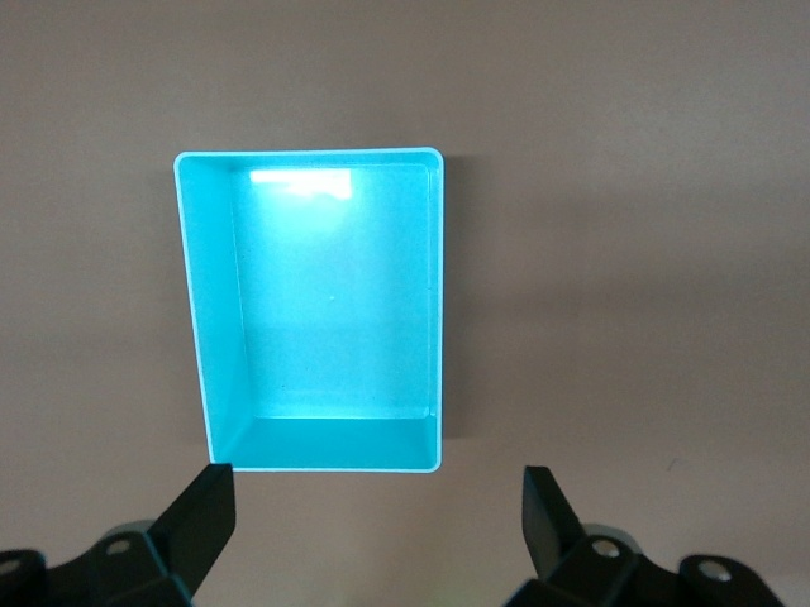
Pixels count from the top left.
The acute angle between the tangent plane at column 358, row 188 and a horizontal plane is 1 degree.
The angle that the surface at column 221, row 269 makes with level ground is 86 degrees.
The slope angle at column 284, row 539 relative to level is 0 degrees.
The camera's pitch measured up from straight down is 14 degrees.
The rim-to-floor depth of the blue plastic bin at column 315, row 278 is 10 cm.
